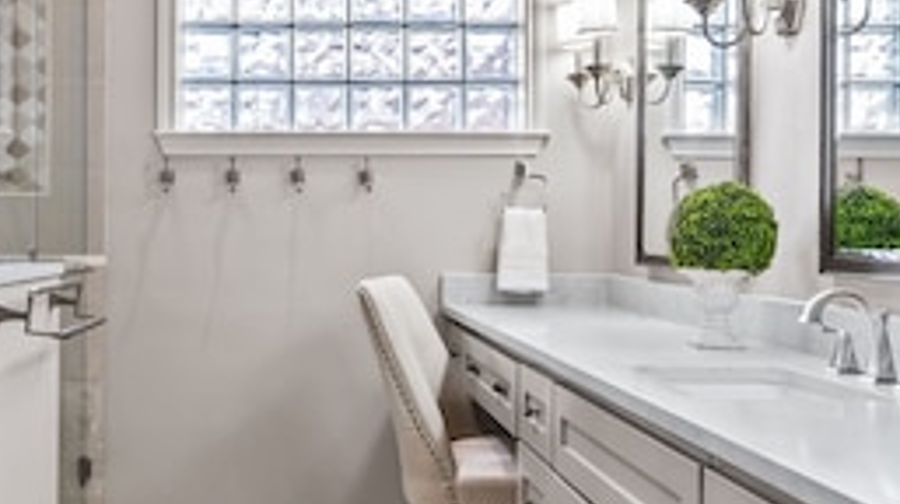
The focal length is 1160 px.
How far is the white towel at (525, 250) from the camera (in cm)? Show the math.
Opposite edges: (525, 205), (521, 296)
Physical span ~ 26.8 cm
Apparent span = sqrt((525 - 521)**2 + (296 - 205)**2) = 91 px
Distance = focal length * physical span / apparent span = 1160 * 26.8 / 91 = 341.6 cm
